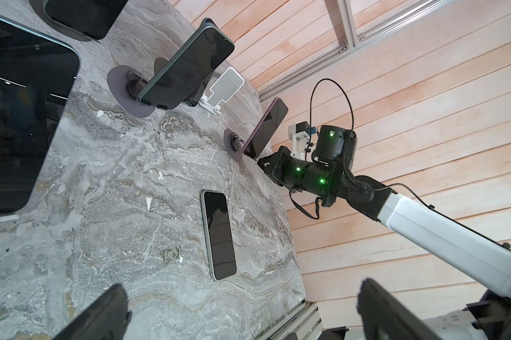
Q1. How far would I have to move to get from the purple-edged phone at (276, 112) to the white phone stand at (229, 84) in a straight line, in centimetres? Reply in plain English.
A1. Measured in 3D, the distance from the purple-edged phone at (276, 112) to the white phone stand at (229, 84) is 13.2 centimetres.

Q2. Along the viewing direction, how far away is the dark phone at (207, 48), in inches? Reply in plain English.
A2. Along the camera's viewing axis, the dark phone at (207, 48) is 12.6 inches out.

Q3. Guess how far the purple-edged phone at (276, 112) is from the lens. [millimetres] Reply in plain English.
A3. The purple-edged phone at (276, 112) appears at a camera distance of 591 millimetres.

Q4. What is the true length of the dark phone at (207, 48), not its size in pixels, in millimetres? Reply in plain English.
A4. The true length of the dark phone at (207, 48), not its pixel size, is 145 millimetres.

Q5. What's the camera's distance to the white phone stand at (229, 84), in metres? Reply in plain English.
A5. The depth of the white phone stand at (229, 84) is 0.553 metres.

